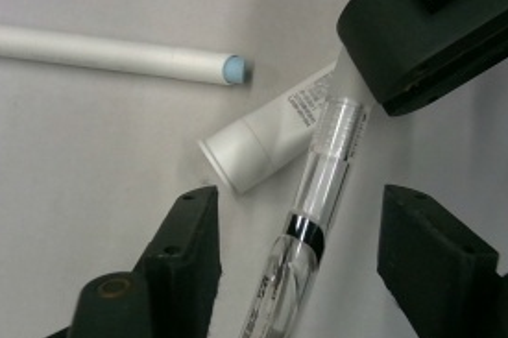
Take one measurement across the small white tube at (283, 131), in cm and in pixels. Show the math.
Actual size ≈ 2.2 cm
Edges: (266, 103), (298, 156)
Size in the image = √((298 − 266)² + (156 − 103)²) = 62 px
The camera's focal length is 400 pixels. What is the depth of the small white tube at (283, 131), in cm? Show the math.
Depth = focal length × actual size ÷ size in the image = 400 × 2.2 ÷ 62 = 14.2 cm
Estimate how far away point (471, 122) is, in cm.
16.5
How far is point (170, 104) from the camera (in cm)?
16.9
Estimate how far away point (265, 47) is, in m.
0.171
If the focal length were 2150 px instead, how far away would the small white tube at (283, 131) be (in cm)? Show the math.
Depth = focal length × actual size ÷ size in the image = 2150 × 2.2 ÷ 62 = 76.3 cm
